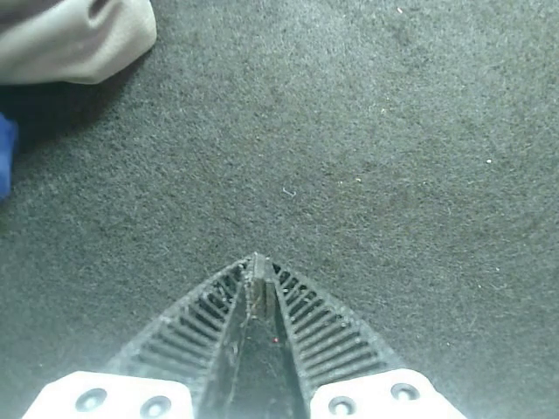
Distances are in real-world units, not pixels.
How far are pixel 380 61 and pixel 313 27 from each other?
2.9 centimetres

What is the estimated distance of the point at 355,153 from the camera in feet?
0.49

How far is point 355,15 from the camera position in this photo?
154 millimetres

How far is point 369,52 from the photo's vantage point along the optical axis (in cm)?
15.2

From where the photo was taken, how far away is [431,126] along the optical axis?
0.485ft

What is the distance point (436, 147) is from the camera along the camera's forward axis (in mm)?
147

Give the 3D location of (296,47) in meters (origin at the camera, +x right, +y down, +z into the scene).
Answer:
(0.008, -0.060, 0.153)

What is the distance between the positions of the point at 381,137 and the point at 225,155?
59 mm

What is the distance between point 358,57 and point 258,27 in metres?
0.04

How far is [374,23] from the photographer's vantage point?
15.3cm

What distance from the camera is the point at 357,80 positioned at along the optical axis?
5.94 inches

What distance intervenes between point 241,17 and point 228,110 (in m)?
0.04

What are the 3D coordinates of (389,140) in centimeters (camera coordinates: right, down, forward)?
(4.3, -2.4, 14.9)

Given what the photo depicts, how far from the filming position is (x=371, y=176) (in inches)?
5.85

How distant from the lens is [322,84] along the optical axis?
150 millimetres

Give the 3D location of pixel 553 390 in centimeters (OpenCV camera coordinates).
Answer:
(10.0, 6.7, 14.2)

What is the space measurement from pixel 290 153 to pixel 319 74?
0.03 metres

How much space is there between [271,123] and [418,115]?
0.181 ft
